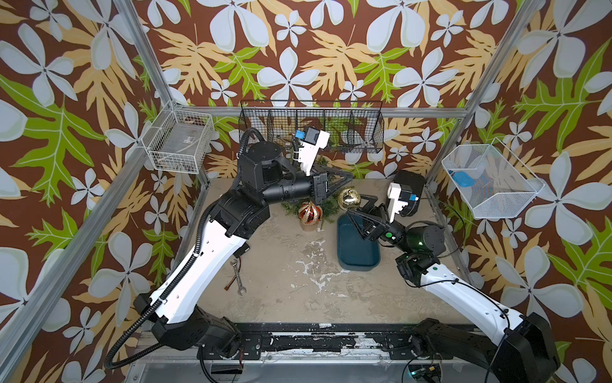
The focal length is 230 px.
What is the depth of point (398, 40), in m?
0.769
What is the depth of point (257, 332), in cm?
79.7
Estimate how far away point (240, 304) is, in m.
0.847
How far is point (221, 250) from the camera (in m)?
0.397
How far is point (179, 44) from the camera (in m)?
0.782
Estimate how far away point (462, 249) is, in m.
1.013
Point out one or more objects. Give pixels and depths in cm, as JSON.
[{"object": "black base rail", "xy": [330, 340], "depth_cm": 77.4}, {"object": "blue object in basket", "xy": [462, 178], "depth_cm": 88.0}, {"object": "silver wrench", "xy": [233, 262], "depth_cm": 93.9}, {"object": "white mesh basket", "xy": [502, 187], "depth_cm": 80.1}, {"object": "white wire basket", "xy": [180, 141], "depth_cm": 87.4}]
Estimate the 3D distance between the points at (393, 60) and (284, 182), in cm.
67.6
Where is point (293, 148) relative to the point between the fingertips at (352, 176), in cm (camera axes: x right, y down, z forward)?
-12.4, -4.8, -5.1
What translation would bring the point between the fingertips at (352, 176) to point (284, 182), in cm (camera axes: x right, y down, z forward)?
-14.2, 1.7, -5.1
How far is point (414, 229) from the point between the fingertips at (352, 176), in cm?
19.9
